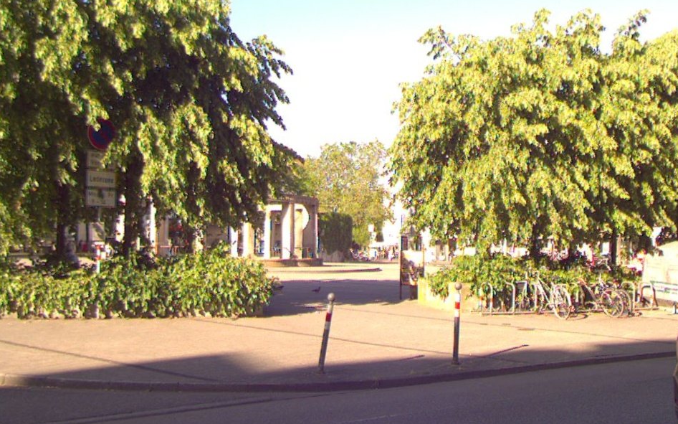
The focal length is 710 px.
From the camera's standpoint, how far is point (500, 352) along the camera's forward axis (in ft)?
32.9

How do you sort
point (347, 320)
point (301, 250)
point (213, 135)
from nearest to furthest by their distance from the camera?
point (347, 320), point (213, 135), point (301, 250)

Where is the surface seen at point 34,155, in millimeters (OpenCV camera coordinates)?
(-5388, -951, 12726)

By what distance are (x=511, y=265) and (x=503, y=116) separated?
3287 millimetres

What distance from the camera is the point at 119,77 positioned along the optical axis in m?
12.7

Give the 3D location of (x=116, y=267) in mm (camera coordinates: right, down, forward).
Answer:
(-4241, 1019, 13607)

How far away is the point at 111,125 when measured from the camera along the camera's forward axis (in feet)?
45.2

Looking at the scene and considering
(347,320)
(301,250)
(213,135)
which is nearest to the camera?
(347,320)

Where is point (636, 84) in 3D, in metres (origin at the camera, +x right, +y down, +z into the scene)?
(7.45, -3.07, 17.56)

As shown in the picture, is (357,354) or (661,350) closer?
(661,350)

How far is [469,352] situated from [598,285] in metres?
7.01

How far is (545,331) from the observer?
39.7 ft

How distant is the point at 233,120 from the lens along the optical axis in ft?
46.2

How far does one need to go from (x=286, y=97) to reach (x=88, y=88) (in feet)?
13.2

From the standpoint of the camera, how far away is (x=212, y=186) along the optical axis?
47.4ft

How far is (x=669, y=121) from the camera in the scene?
59.0ft

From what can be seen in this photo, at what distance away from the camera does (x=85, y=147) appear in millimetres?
13503

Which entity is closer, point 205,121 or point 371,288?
point 205,121

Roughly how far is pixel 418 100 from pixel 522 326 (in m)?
6.84

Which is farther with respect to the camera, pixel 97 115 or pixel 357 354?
pixel 97 115

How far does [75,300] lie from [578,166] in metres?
11.4

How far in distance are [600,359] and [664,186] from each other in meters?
8.92

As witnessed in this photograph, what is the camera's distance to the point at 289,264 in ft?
102
